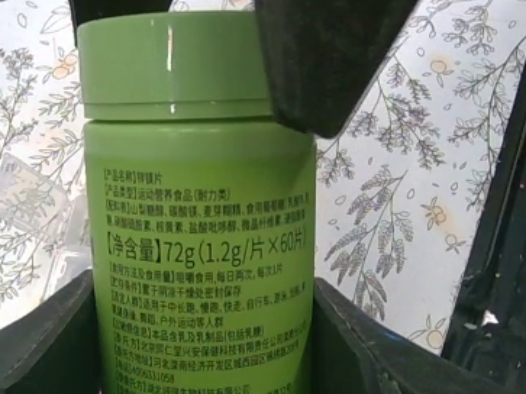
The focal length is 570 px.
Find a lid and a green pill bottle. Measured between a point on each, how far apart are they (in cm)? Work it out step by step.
Lid: pixel (173, 65), depth ~ 9.6 cm
Green pill bottle: pixel (202, 189), depth ~ 10.0 cm
Offset in the image plane ~ 2.1 cm
Depth offset = 10.0 - 9.6 = 0.4 cm
Distance = sqrt(offset in the image plane**2 + depth offset**2) = sqrt(2.1**2 + 0.4**2) = 2.1 cm
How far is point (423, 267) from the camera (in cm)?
27.7
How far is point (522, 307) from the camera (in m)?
0.27
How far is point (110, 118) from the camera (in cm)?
10.3
